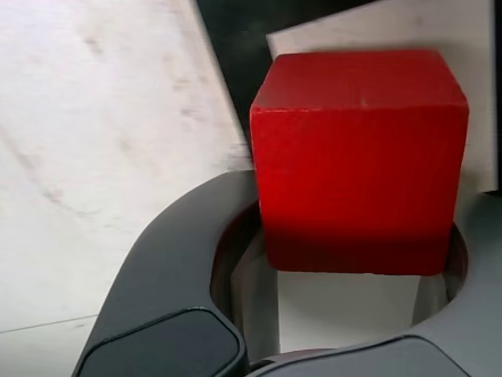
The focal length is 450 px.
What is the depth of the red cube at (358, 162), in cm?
8.7
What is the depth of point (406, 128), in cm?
8.2
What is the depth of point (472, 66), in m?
0.129
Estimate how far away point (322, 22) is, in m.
0.125
